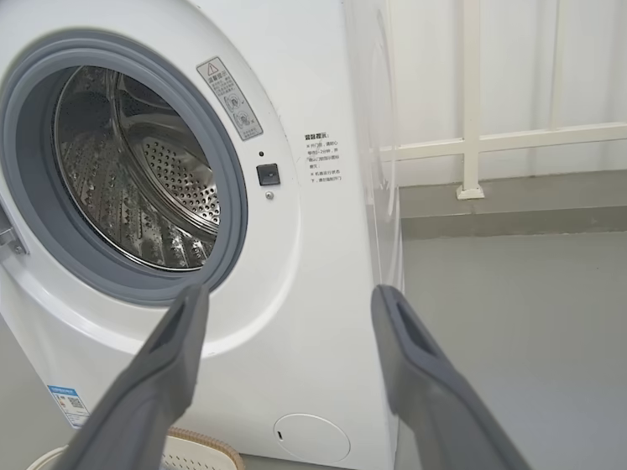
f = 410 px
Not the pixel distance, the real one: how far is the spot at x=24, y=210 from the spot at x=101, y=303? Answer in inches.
6.0 inches

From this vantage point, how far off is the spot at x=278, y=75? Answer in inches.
12.9 inches

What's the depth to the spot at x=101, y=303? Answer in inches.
20.5 inches

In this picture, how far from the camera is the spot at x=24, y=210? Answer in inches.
18.5 inches

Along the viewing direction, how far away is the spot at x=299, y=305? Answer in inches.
16.9 inches

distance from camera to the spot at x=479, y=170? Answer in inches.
45.9 inches

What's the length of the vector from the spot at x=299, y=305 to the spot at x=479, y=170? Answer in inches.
35.7 inches

